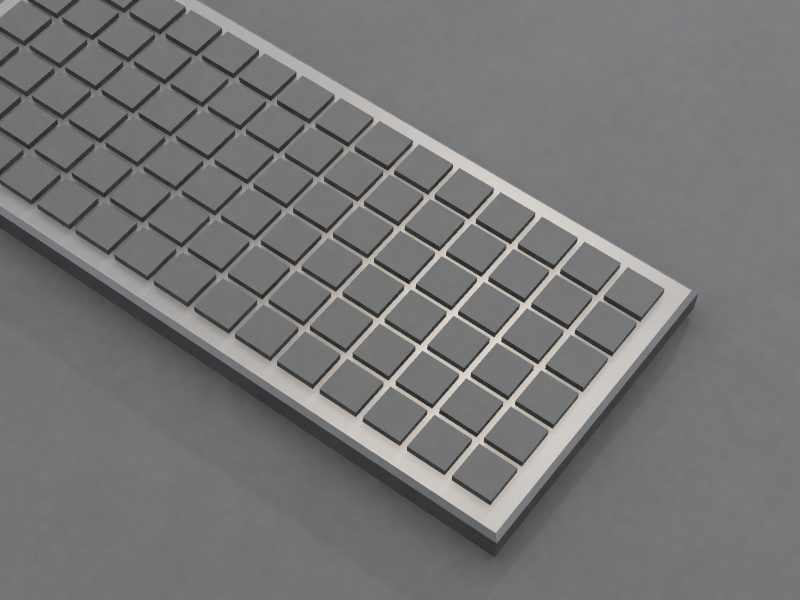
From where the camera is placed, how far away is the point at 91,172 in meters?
0.703

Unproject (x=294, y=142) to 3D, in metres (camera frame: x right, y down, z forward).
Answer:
(-0.041, -0.061, 0.719)

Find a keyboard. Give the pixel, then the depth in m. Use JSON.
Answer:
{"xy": [322, 252], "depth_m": 0.685}

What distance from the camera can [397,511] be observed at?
2.112 ft

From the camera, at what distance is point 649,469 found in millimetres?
657

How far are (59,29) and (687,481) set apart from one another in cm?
30.6

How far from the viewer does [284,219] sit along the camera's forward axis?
694 mm

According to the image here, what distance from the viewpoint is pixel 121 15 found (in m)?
0.754

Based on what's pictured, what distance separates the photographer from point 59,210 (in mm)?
693

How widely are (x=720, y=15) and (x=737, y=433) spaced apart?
205 millimetres

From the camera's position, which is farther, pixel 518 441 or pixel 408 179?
pixel 408 179

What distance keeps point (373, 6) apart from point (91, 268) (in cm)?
18.0

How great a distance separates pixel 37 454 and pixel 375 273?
0.137 meters

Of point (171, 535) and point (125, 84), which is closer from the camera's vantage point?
point (171, 535)

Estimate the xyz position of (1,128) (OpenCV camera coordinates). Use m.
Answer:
(-0.153, -0.066, 0.715)

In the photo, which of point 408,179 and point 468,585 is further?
point 408,179

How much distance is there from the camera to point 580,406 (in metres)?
0.654

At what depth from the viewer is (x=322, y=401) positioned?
0.652 m
